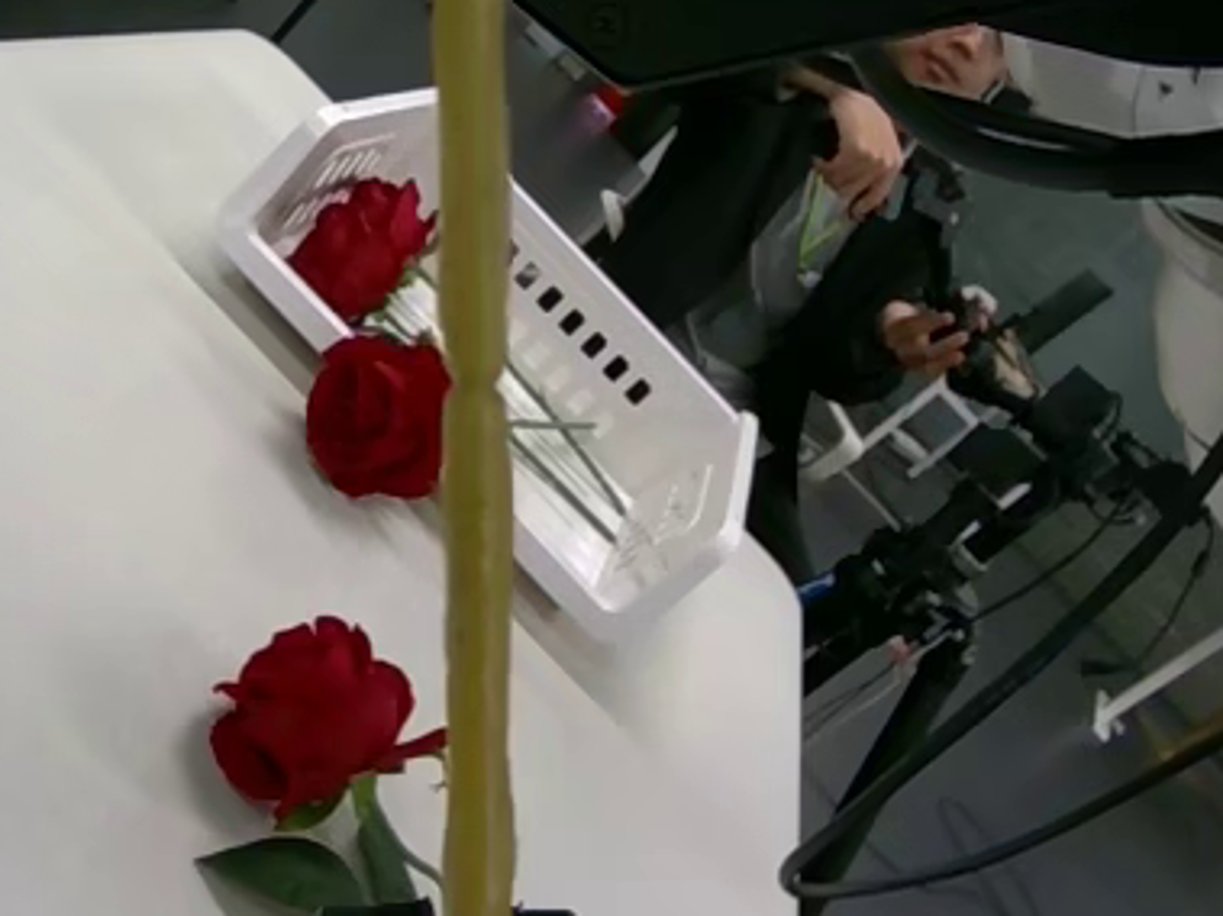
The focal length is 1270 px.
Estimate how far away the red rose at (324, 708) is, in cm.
49.9
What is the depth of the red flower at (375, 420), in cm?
71.5
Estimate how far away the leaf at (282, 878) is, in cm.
46.7
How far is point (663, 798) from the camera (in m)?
0.73
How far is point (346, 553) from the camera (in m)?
0.68
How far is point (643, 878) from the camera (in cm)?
66.2
